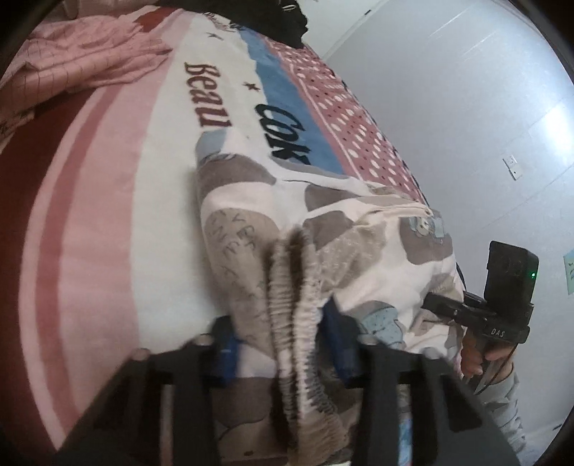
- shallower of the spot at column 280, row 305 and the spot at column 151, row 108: The spot at column 280, row 305.
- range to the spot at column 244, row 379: 7.4 centimetres.
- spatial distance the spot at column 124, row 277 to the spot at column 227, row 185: 7.2 centimetres.
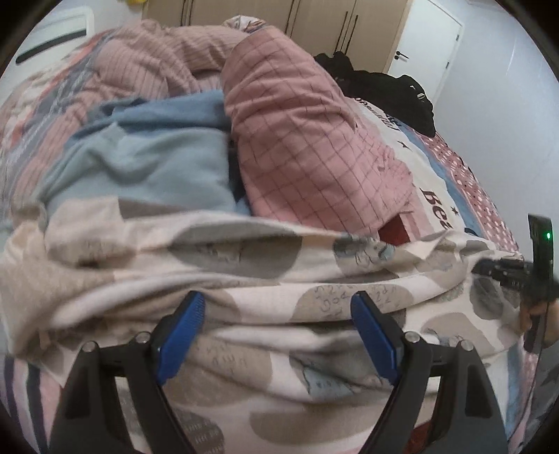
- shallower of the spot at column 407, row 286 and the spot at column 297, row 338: The spot at column 297, row 338.
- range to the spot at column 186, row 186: 15.3 centimetres.
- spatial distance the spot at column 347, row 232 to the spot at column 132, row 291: 16.8 centimetres.
